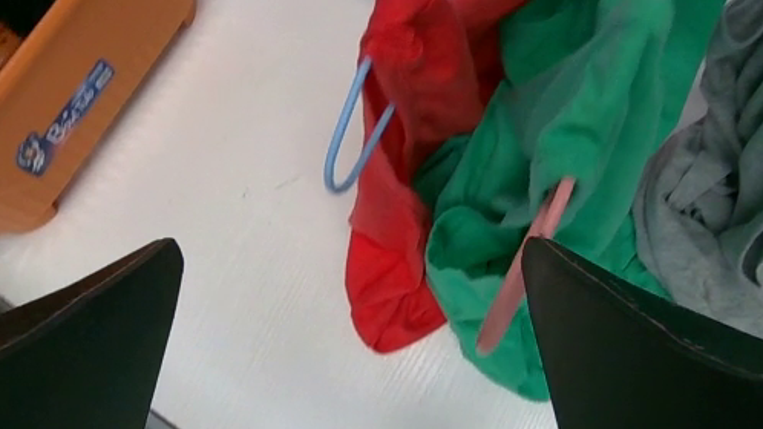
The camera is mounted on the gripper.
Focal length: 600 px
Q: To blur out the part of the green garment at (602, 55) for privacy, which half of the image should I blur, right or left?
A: right
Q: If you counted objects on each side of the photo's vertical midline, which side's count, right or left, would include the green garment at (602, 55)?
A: right
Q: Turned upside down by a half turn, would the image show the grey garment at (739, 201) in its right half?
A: no
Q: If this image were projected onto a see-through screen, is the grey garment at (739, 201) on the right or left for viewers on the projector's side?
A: right
